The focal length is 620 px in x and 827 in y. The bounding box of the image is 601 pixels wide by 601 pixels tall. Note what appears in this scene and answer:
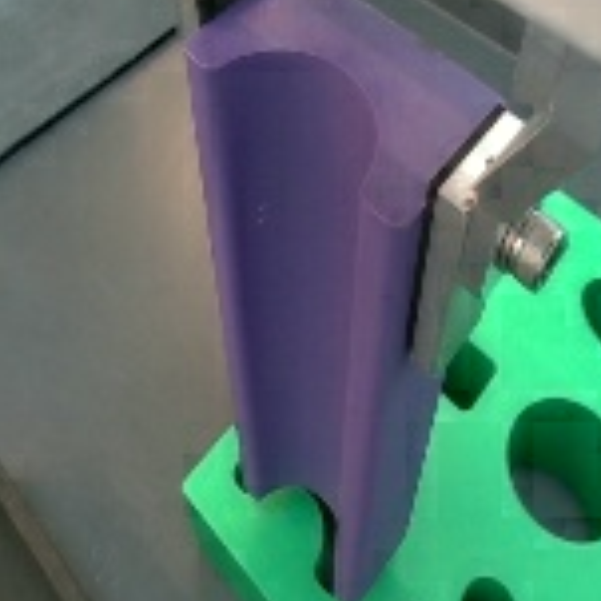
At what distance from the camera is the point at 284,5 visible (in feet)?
0.44

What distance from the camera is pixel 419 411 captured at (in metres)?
0.16

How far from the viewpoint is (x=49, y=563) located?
0.777 ft

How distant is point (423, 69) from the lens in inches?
4.83

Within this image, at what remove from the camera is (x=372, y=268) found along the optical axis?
11.2 centimetres

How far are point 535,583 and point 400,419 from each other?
128 millimetres

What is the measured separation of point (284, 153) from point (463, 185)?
4.7 cm

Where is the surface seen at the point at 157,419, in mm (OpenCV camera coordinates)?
(-78, 49, 334)

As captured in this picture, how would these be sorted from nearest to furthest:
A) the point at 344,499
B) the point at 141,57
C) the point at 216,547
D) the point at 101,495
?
the point at 344,499
the point at 216,547
the point at 101,495
the point at 141,57

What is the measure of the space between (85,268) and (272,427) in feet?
0.74

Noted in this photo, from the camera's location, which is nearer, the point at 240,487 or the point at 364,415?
the point at 364,415

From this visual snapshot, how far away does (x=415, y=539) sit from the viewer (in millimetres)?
246

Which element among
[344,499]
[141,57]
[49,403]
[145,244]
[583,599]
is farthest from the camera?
[141,57]

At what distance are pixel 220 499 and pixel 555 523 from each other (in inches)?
6.34

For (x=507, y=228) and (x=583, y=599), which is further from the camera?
(x=583, y=599)

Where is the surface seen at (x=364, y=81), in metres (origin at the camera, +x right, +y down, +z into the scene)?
(0.012, -0.031, 0.122)

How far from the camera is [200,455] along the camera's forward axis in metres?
0.32

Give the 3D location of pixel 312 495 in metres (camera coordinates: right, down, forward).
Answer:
(0.005, 0.061, 0.255)

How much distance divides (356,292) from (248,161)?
38 mm

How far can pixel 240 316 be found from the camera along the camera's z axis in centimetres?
17.0

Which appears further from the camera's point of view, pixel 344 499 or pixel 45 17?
pixel 45 17

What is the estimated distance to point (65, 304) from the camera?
374mm
